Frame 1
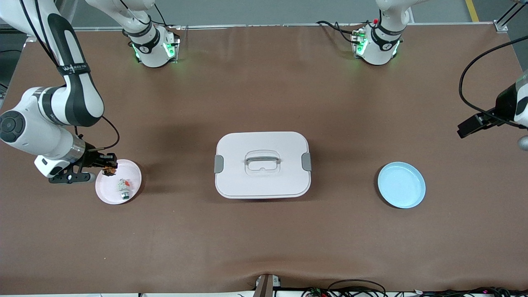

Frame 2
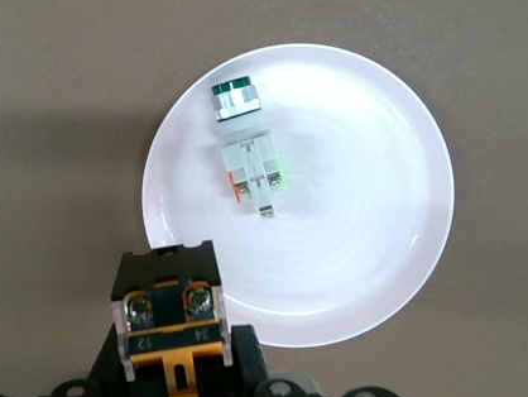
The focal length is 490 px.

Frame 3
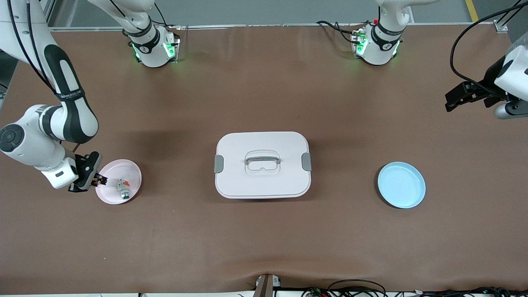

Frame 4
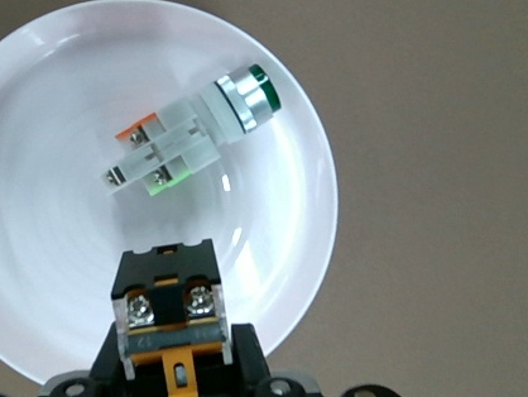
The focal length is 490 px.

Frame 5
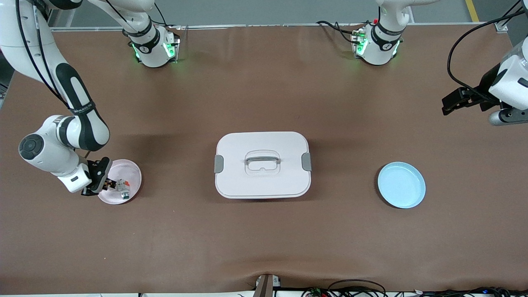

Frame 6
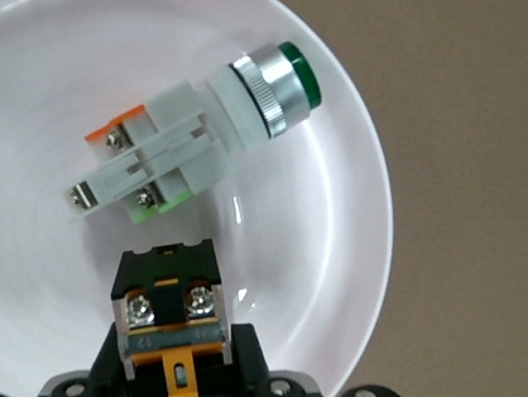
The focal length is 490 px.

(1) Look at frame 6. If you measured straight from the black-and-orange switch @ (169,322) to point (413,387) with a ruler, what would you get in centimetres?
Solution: Roughly 12.0 cm in a straight line.
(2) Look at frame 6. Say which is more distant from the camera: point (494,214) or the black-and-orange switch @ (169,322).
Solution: It's point (494,214).
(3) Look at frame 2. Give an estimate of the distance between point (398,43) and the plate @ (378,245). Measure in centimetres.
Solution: approx 12.5 cm
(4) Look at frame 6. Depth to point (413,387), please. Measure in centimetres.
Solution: About 20.0 cm.
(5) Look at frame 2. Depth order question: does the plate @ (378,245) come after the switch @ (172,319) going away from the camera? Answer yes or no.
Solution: yes
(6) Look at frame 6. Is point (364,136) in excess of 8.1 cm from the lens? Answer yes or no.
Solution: yes
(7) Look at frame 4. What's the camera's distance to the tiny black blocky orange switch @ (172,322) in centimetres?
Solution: The tiny black blocky orange switch @ (172,322) sits about 12.5 cm away.
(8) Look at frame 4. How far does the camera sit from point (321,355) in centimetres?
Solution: About 26.0 cm from the camera.
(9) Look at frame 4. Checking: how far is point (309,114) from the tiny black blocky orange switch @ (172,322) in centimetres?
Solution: I get 12.6 cm.
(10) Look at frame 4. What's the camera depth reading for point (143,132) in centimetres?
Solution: It's roughly 19.2 cm from the lens.
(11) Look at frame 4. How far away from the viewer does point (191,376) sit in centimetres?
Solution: 12.4 cm or so.
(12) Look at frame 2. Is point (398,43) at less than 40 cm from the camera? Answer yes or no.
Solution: yes
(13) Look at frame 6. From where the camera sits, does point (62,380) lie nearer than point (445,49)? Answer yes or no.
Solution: yes
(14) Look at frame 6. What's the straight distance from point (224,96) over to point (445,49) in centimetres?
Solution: It comes to 9.1 cm.
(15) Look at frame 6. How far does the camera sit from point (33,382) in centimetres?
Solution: Close to 17.1 cm.
